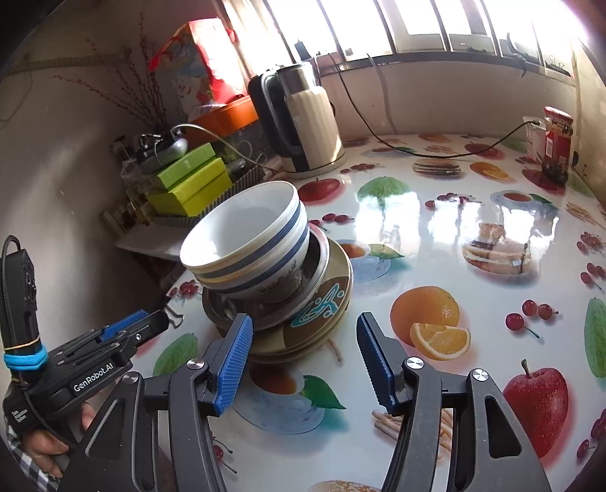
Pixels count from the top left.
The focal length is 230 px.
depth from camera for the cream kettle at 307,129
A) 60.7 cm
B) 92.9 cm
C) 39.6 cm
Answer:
C
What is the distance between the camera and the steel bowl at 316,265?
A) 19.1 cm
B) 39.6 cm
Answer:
A
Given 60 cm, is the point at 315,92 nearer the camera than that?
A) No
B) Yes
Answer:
B
